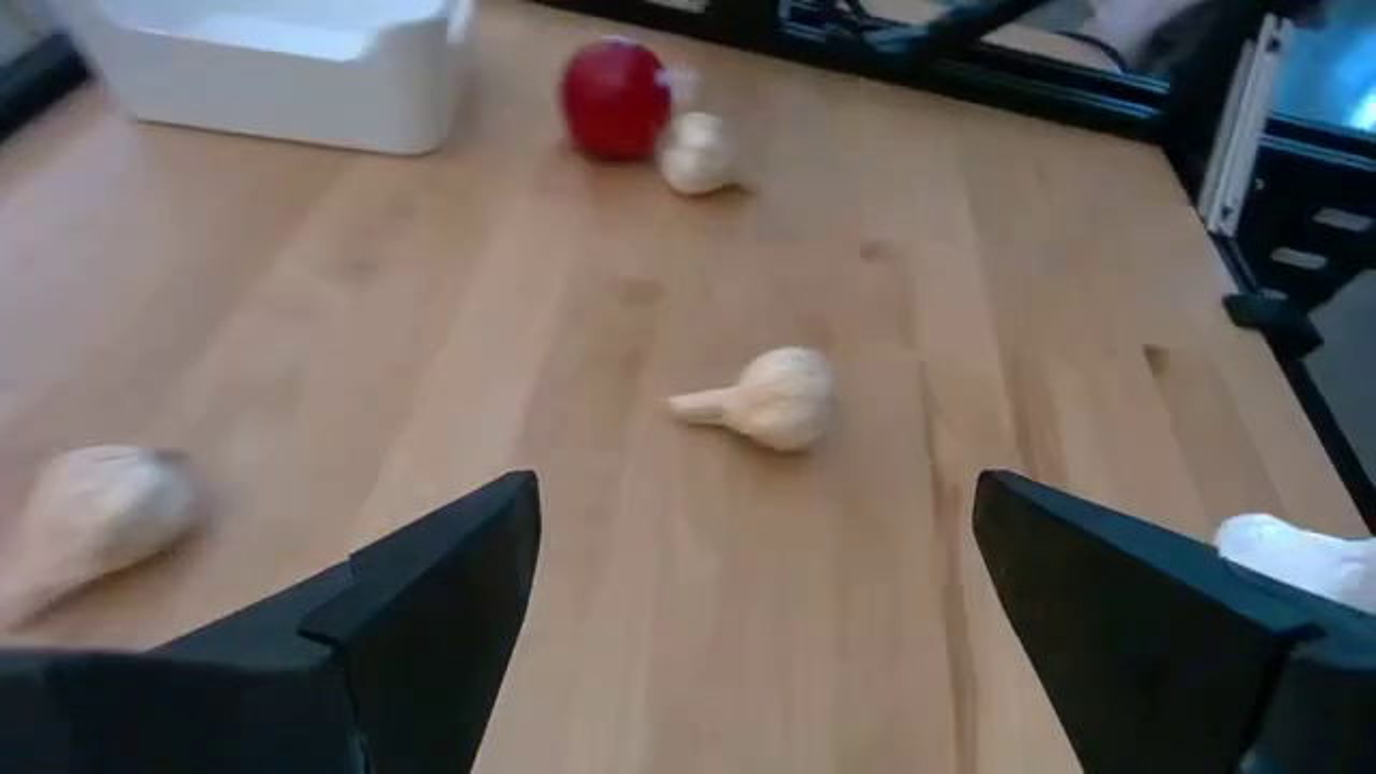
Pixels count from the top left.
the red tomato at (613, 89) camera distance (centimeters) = 39.8
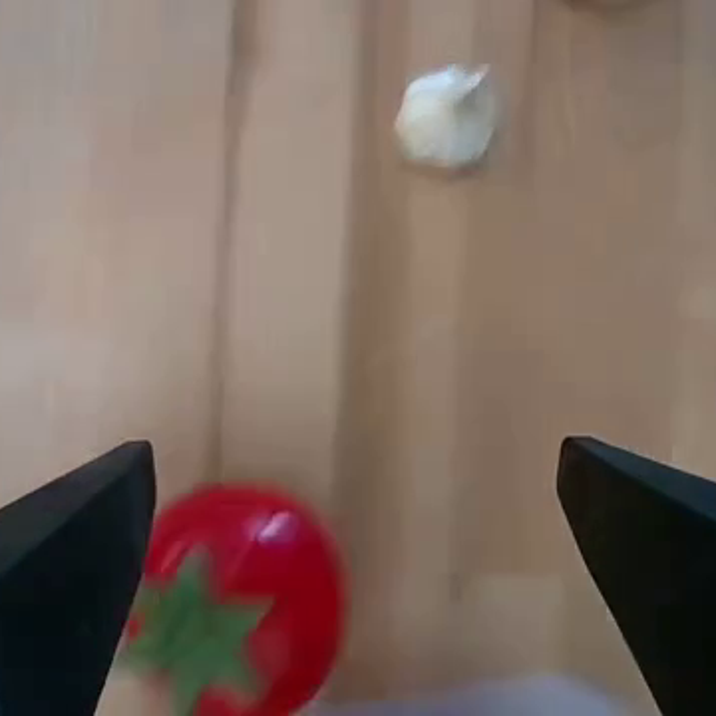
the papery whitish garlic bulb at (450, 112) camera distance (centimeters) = 22.8
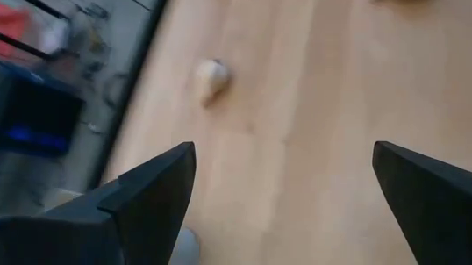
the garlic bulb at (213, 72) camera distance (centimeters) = 35.6
